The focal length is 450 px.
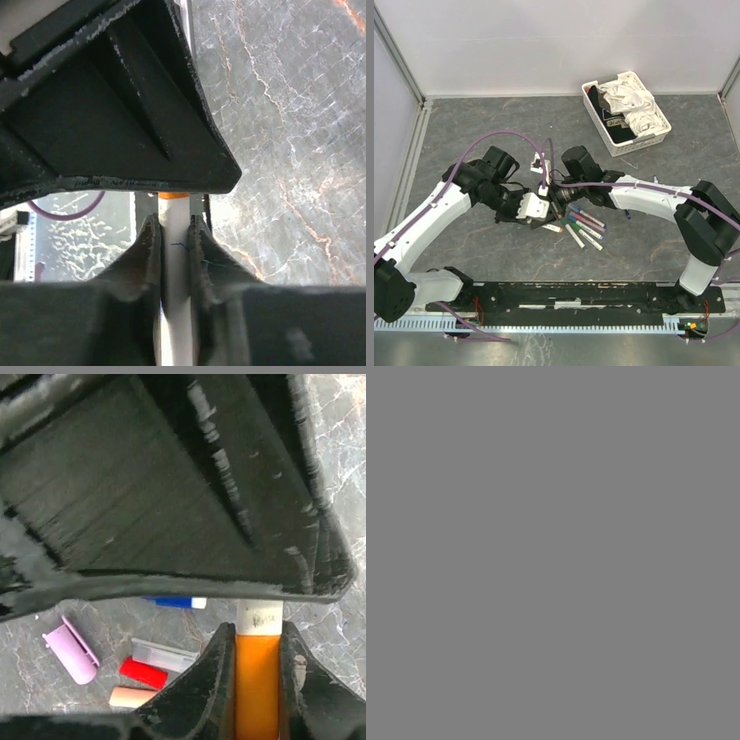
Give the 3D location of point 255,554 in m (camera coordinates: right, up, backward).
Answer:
(0.017, 0.001, -0.101)

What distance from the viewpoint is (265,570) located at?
0.338 ft

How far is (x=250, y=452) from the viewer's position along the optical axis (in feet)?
0.32

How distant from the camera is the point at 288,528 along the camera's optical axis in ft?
0.35

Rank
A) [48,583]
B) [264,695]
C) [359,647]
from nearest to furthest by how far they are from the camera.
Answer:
[48,583] → [264,695] → [359,647]

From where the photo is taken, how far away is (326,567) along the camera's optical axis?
0.11 metres

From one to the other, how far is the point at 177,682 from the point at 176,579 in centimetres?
2.3

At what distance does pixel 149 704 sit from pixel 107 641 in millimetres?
231

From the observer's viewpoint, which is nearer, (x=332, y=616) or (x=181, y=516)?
(x=181, y=516)

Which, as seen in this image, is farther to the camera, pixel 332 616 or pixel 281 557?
pixel 332 616

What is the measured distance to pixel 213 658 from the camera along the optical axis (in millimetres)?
108

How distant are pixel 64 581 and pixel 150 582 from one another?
0.055 ft

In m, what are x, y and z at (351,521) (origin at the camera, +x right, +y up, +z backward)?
(0.101, 0.021, -0.257)

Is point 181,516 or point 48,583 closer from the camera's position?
point 48,583

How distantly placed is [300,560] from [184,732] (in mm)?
57

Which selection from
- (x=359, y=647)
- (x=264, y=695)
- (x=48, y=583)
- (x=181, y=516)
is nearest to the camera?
(x=48, y=583)

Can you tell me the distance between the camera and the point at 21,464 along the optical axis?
7.4 cm

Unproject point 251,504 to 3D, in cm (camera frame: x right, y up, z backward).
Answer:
(1.5, 1.2, -10.0)

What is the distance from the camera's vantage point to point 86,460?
0.08 meters

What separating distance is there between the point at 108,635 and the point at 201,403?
24.4 centimetres

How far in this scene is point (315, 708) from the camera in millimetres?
76

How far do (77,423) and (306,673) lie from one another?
6.6 centimetres

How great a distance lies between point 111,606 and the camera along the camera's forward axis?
305 mm
